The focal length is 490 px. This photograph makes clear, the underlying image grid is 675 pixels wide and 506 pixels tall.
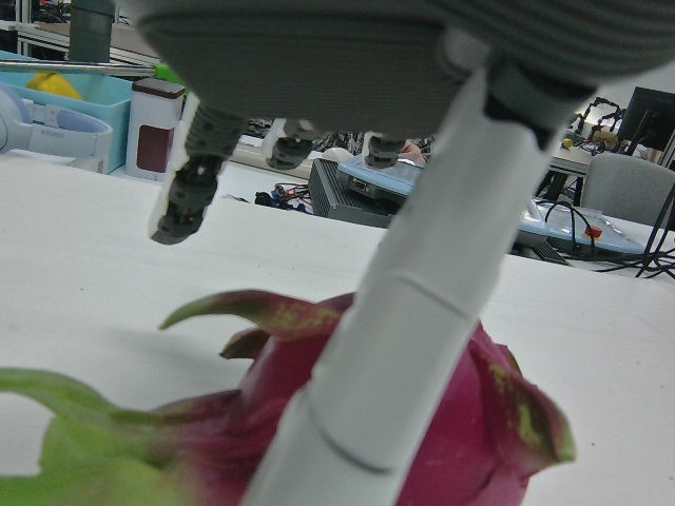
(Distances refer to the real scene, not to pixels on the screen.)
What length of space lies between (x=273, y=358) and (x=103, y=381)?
129mm

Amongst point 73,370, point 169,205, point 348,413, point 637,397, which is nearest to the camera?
point 348,413

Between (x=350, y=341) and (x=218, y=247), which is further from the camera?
(x=218, y=247)

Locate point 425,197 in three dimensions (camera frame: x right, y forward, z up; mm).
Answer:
(13, 71, 8)

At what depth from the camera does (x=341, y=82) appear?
88 mm

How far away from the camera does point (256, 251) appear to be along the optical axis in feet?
1.282

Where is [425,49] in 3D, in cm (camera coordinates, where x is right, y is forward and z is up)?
(1.4, 8.2, 3.4)

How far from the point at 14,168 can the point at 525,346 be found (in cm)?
44.5

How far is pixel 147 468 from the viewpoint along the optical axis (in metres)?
0.101

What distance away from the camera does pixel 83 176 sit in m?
0.438

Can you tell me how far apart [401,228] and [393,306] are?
1.2 centimetres

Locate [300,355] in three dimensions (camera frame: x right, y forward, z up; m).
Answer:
(-0.011, 0.139, -0.030)

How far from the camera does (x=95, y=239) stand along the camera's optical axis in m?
0.345

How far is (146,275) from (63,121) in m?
0.380

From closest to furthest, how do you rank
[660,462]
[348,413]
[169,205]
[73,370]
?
[348,413], [169,205], [73,370], [660,462]

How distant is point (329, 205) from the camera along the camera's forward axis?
1.971 feet

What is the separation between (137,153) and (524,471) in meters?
0.659

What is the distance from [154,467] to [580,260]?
832 millimetres

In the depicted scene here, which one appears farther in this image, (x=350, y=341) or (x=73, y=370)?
(x=73, y=370)

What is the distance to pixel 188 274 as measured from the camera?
333mm

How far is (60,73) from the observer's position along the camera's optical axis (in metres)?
0.723

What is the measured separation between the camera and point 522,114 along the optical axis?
68 millimetres

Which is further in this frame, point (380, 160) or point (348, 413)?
point (380, 160)
